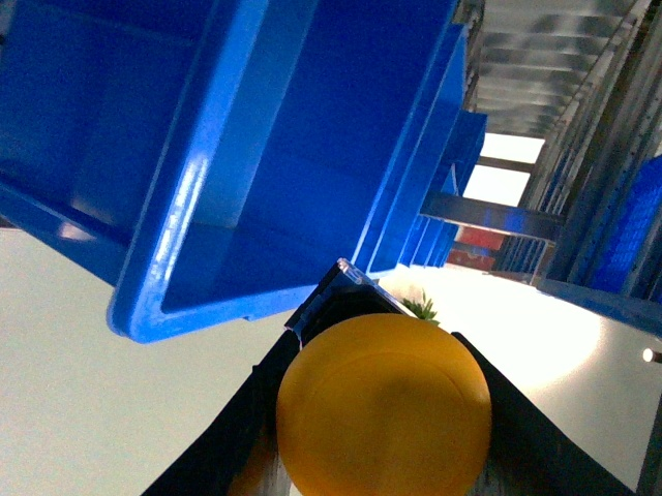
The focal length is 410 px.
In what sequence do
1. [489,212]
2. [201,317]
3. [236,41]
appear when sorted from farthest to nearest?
[489,212] → [201,317] → [236,41]

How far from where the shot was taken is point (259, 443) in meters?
0.063

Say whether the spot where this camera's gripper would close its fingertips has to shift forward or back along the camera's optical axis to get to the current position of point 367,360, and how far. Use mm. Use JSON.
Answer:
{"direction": "back", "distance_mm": 33}

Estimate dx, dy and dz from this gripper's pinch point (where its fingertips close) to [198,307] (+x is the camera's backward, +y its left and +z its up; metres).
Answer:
(-0.142, 0.087, -0.010)

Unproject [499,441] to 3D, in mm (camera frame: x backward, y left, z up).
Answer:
(-67, -28, -31)

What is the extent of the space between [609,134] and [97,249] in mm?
1129

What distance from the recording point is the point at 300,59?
565 mm

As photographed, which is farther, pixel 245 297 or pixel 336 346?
pixel 245 297

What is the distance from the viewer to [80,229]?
0.745ft

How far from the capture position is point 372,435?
2.63 inches

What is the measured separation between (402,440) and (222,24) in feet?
0.582

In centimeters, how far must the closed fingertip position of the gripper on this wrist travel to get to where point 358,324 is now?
3.0

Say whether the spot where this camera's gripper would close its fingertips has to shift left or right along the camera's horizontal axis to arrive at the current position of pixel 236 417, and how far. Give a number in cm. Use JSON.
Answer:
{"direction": "left", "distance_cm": 2.4}

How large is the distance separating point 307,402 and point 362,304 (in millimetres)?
29

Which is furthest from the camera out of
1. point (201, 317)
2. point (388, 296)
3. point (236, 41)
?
point (201, 317)

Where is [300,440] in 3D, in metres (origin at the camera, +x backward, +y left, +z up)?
(-0.067, 0.005, -0.030)

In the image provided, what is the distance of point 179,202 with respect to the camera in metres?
0.188

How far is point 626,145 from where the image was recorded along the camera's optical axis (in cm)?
93.8

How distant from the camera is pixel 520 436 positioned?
0.064 meters

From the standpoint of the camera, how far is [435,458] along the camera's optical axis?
0.218 feet

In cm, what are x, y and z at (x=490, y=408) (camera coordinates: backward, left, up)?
(-7.0, -2.7, -2.6)

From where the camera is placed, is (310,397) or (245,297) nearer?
(310,397)

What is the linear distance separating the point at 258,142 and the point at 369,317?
0.516 meters

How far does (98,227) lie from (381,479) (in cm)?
21.8

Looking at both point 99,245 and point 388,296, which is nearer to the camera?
point 388,296

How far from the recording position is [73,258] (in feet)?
0.753

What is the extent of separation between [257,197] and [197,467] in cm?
53.7
